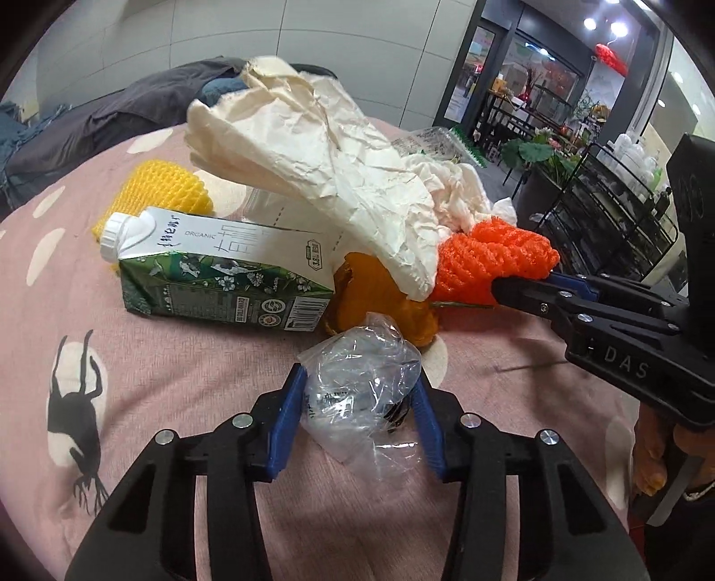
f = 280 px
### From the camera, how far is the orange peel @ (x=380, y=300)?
14.0 cm.

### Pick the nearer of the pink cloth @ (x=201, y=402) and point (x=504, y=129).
The pink cloth @ (x=201, y=402).

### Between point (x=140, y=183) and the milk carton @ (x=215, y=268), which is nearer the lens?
The milk carton @ (x=215, y=268).

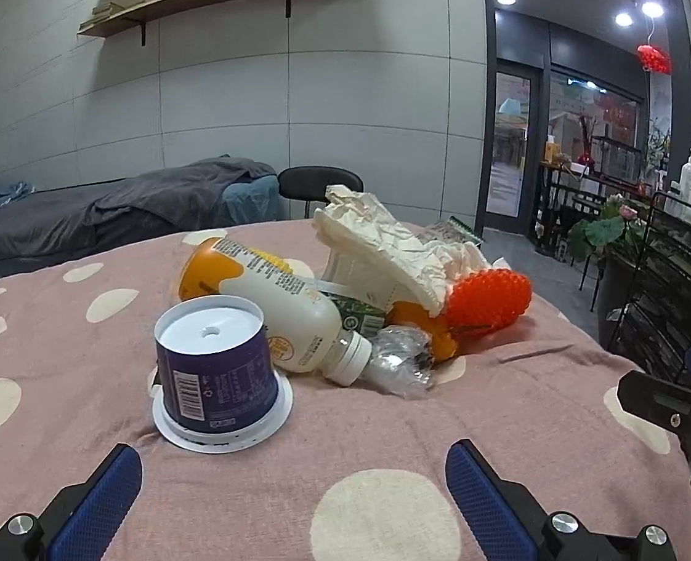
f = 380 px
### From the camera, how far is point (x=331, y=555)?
13.0 cm.

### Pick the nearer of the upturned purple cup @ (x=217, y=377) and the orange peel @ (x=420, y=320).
The upturned purple cup.

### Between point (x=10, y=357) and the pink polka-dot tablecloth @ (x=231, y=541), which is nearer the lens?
The pink polka-dot tablecloth @ (x=231, y=541).

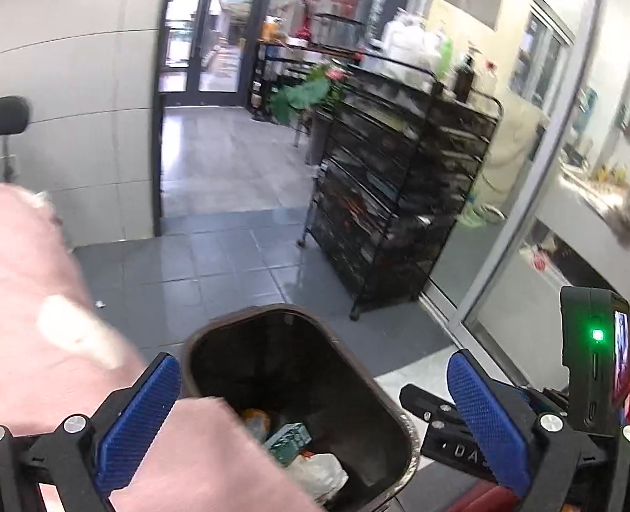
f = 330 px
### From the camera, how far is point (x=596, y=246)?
73.1 cm.

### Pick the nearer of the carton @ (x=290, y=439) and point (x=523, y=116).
The carton @ (x=290, y=439).

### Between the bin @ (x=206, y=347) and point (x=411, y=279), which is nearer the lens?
The bin @ (x=206, y=347).

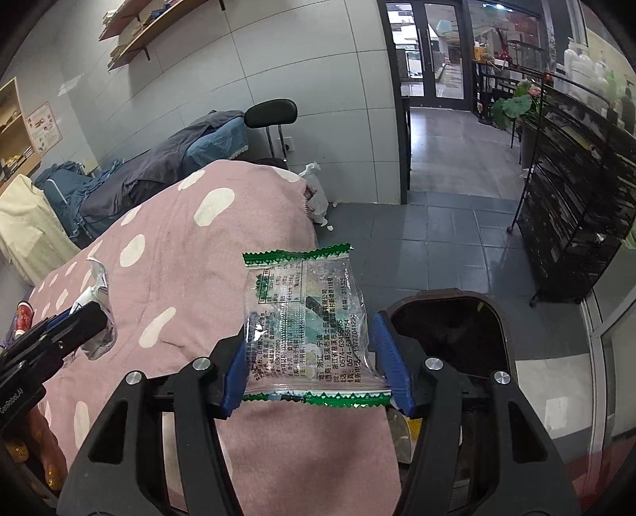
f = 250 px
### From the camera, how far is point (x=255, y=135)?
118.2 cm.

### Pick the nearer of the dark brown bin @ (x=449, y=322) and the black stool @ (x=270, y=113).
The dark brown bin.

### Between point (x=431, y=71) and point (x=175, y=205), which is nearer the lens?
Point (x=175, y=205).

